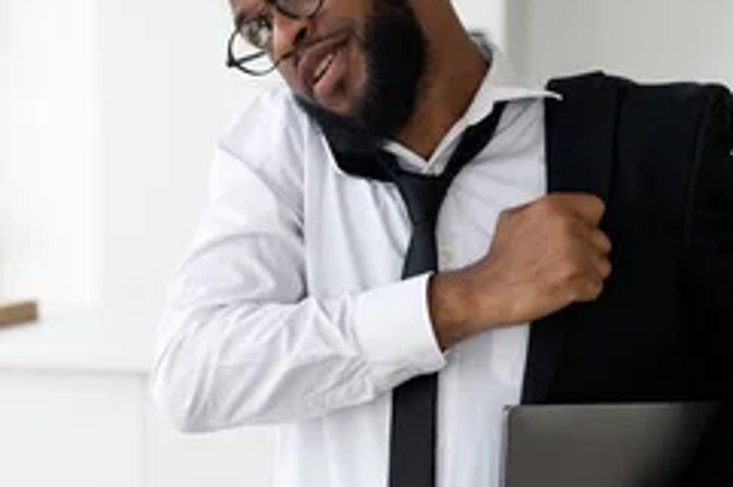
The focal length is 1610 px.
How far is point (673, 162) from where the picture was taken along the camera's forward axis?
1.36 meters

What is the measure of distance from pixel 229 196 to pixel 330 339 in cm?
21

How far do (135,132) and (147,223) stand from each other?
28cm

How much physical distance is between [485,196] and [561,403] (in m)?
0.20

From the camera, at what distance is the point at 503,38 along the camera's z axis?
15.9 ft

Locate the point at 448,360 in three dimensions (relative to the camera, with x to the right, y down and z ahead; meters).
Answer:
(0.07, 0.10, 1.39)

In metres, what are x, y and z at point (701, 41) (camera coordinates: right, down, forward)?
(1.07, -0.65, 5.15)

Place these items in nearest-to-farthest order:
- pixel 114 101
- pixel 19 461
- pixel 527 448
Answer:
pixel 527 448 < pixel 19 461 < pixel 114 101

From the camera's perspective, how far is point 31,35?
557 centimetres

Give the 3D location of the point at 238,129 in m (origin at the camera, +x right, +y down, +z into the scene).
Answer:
(-0.12, -0.11, 1.52)

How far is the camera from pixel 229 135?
1.52 meters

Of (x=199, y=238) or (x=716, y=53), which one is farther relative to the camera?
(x=716, y=53)

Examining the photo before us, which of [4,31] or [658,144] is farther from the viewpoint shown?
[4,31]

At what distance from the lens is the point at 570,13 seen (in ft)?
17.1

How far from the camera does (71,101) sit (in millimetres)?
5568

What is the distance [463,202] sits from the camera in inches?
56.1

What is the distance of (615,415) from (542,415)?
8 cm

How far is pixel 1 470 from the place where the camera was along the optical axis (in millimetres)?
2437

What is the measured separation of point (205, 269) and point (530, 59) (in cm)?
396

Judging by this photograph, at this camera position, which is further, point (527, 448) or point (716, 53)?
point (716, 53)

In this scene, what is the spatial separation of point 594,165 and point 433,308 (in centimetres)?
20

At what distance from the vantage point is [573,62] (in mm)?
5234

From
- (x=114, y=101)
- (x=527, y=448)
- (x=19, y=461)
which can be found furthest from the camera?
(x=114, y=101)
